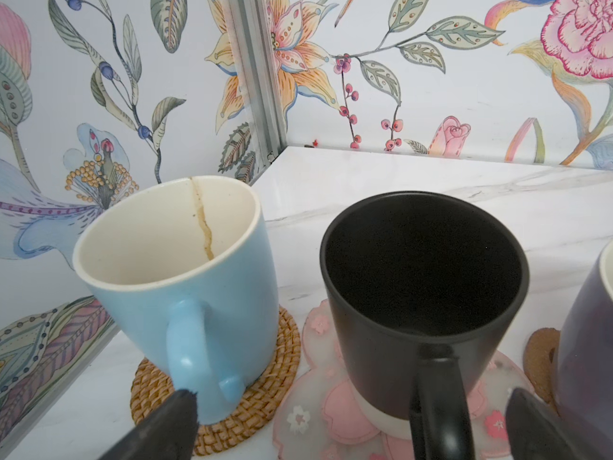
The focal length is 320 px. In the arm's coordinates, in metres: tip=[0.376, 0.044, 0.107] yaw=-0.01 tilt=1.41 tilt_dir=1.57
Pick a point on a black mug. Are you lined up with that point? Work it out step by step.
Black mug: at (393, 334)
Where the gripper would land, going straight down: below the picture
Offset right in the picture ≈ 0.016 m
Offset up in the picture ≈ 0.018 m
Picture right, in the arm's axes = (cos(yaw), sin(yaw)) = (cos(-0.01), sin(-0.01)) = (1.000, -0.010)
Picture up, in the arm's axes = (-sin(yaw), cos(yaw)) = (0.010, 1.000)
Move = offset right × picture right + offset up × picture up = 0.016 × (1.000, -0.010) + 0.018 × (0.010, 1.000) = (0.016, 0.018) m
New position = tip + move = (0.376, 0.044) + (0.016, 0.018) = (0.392, 0.062) m
Length of the move = √(0.016² + 0.018²) = 0.024 m
Lined up (within 0.02 m)? 0.024 ≥ 0.02, so no
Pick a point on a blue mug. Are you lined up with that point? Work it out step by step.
Blue mug: at (206, 286)
Where the gripper would land, going straight down: below the picture
Offset right in the picture ≈ -0.058 m
Offset up in the picture ≈ 0.048 m
Picture right, in the arm's axes = (cos(yaw), sin(yaw)) = (cos(-0.01), sin(-0.01)) = (1.000, -0.010)
Picture up, in the arm's axes = (-sin(yaw), cos(yaw)) = (0.010, 1.000)
Move = offset right × picture right + offset up × picture up = -0.058 × (1.000, -0.010) + 0.048 × (0.010, 1.000) = (-0.058, 0.049) m
New position = tip + move = (0.376, 0.044) + (-0.058, 0.049) = (0.318, 0.093) m
Length of the move = √((-0.058)² + 0.049²) = 0.076 m
Lined up (within 0.02 m)? 0.076 ≥ 0.02, so no
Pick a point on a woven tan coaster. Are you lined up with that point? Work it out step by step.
Woven tan coaster: at (275, 380)
Where the gripper would land, going straight down: below the picture
Offset right in the picture ≈ -0.051 m
Offset up in the picture ≈ 0.065 m
Picture right, in the arm's axes = (cos(yaw), sin(yaw)) = (cos(-0.01), sin(-0.01)) = (1.000, -0.010)
Picture up, in the arm's axes = (-sin(yaw), cos(yaw)) = (0.010, 1.000)
Move = offset right × picture right + offset up × picture up = -0.051 × (1.000, -0.010) + 0.065 × (0.010, 1.000) = (-0.050, 0.066) m
New position = tip + move = (0.376, 0.044) + (-0.050, 0.066) = (0.326, 0.110) m
Length of the move = √((-0.050)² + 0.066²) = 0.083 m
Lined up (within 0.02 m)? 0.083 ≥ 0.02, so no
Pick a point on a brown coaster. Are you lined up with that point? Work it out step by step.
Brown coaster: at (539, 360)
Where the gripper would land, going straight down: below the picture
Offset right in the picture ≈ 0.119 m
Offset up in the picture ≈ 0.072 m
Picture right, in the arm's axes = (cos(yaw), sin(yaw)) = (cos(-0.01), sin(-0.01)) = (1.000, -0.010)
Picture up, in the arm's axes = (-sin(yaw), cos(yaw)) = (0.010, 1.000)
Move = offset right × picture right + offset up × picture up = 0.119 × (1.000, -0.010) + 0.072 × (0.010, 1.000) = (0.120, 0.071) m
New position = tip + move = (0.376, 0.044) + (0.120, 0.071) = (0.496, 0.115) m
Length of the move = √(0.120² + 0.071²) = 0.139 m
Lined up (within 0.02 m)? 0.139 ≥ 0.02, so no
